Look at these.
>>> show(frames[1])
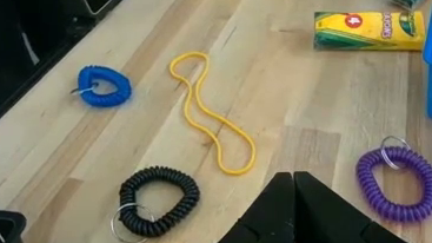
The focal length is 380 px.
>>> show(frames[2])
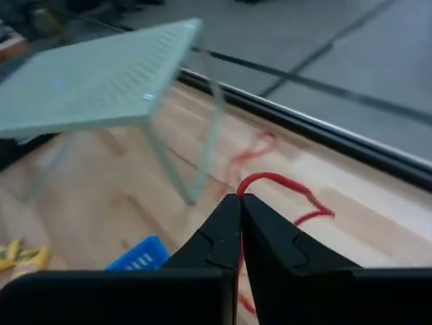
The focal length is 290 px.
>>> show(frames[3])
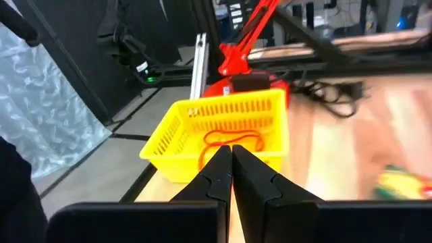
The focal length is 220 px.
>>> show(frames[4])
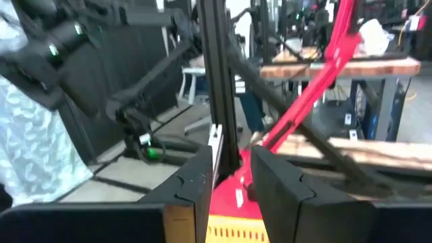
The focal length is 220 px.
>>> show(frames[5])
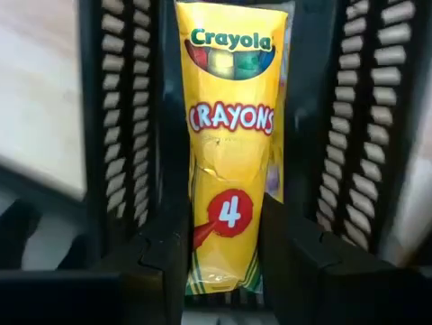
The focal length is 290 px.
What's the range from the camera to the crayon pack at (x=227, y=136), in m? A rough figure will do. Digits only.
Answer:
0.09
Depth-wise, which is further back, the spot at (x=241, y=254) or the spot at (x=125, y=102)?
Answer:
spot at (x=125, y=102)
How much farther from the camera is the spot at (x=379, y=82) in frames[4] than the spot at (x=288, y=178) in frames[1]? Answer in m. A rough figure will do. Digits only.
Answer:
1.10
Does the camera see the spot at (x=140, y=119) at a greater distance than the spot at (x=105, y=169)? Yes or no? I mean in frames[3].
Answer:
yes
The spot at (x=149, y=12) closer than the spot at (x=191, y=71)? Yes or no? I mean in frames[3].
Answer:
no
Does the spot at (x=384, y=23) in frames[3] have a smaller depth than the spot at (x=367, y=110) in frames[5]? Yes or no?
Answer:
no
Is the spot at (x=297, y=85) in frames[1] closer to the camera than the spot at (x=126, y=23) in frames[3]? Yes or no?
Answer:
yes
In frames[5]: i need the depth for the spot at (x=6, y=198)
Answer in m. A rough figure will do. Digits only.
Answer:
0.17
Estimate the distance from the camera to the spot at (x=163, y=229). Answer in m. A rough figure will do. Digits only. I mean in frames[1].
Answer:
0.24
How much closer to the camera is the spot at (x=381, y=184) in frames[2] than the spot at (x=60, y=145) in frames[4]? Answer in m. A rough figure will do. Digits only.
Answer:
1.61
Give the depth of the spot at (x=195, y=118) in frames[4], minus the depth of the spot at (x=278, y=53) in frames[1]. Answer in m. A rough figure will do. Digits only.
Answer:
2.82
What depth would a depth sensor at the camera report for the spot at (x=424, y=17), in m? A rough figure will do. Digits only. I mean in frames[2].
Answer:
2.09
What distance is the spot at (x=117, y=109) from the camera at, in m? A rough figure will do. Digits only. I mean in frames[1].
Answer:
0.34
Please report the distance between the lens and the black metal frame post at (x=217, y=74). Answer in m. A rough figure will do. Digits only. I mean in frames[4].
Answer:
0.35
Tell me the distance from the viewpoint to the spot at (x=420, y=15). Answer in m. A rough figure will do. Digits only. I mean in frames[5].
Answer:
0.10
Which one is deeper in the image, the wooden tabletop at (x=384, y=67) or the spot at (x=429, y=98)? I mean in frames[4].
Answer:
spot at (x=429, y=98)
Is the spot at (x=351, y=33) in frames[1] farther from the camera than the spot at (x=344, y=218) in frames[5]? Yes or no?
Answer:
yes
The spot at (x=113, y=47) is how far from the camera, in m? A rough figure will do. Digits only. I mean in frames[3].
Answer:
0.51
